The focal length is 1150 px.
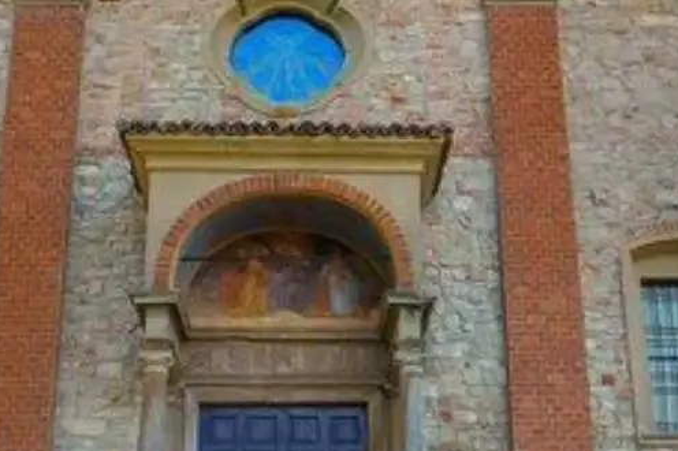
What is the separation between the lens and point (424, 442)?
450 inches

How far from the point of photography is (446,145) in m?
12.4

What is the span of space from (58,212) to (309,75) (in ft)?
11.4

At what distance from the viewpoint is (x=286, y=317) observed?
1286 centimetres

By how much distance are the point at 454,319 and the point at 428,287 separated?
510mm

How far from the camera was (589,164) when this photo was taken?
1354 cm

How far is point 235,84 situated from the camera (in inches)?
541

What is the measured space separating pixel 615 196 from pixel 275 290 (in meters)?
4.03

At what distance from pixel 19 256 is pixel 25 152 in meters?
1.30

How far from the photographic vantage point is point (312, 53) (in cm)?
1425

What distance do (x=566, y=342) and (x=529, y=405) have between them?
2.69 ft

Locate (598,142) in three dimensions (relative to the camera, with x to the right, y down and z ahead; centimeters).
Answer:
(300, -96, 1365)

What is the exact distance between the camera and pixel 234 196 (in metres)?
12.1

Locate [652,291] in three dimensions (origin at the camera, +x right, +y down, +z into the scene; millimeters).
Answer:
(3558, 759, 13373)

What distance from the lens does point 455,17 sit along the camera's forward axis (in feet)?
46.7

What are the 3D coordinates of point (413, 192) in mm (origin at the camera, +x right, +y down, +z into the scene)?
(776, -350, 12239)

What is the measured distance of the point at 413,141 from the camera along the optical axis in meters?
12.2

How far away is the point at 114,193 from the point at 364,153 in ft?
9.85
